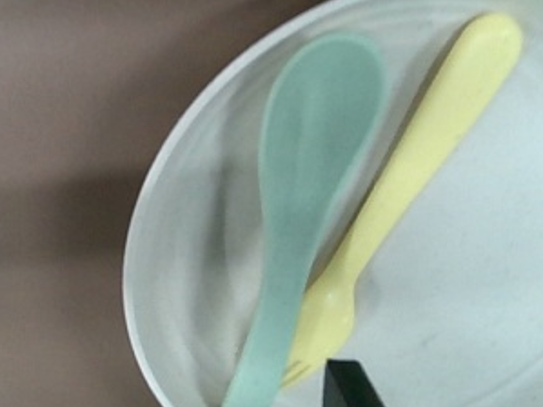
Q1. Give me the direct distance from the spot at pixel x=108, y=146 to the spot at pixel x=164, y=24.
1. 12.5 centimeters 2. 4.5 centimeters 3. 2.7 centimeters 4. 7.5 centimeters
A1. 2

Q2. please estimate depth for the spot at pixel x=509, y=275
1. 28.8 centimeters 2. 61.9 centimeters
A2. 1

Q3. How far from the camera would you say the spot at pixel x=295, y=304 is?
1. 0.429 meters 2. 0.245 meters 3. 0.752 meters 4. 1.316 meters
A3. 2

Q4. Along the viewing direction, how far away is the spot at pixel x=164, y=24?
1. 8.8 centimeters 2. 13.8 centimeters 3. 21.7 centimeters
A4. 3

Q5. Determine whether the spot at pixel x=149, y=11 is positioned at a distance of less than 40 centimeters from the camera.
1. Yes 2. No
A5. 1

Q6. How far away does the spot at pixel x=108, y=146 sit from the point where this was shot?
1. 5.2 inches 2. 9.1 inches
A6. 2

